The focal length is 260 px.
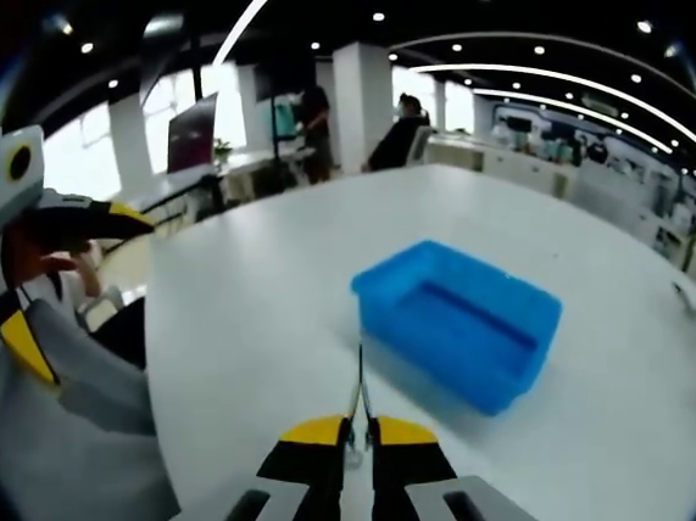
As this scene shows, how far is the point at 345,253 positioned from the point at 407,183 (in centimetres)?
49.1

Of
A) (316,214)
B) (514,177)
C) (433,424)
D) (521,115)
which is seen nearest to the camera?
(433,424)

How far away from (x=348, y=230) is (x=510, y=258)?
28.2cm

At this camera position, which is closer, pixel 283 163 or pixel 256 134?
pixel 283 163

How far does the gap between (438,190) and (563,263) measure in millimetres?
428

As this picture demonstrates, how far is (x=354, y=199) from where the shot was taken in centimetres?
63.3

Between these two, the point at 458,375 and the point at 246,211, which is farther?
the point at 246,211

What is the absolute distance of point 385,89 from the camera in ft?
10.42

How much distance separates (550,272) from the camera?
12.36 inches

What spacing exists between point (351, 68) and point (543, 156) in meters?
3.53

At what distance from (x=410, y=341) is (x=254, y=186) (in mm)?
2833

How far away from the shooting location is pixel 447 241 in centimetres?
40.6

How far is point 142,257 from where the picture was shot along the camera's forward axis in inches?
93.76

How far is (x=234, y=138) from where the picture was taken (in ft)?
11.60

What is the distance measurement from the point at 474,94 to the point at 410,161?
4738 millimetres

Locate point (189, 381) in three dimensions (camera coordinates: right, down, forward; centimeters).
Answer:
(-15.6, 11.2, 19.5)

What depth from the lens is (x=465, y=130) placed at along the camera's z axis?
4.19 meters

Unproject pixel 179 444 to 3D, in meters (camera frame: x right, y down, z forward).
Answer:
(-0.142, 0.145, 0.137)

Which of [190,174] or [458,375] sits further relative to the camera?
[190,174]

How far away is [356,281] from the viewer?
0.23 meters

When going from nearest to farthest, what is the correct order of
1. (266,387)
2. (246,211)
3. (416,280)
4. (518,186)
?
1. (266,387)
2. (416,280)
3. (246,211)
4. (518,186)

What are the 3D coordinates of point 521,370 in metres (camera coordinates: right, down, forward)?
(0.157, 0.096, 0.180)

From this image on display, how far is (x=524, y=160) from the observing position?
1826mm
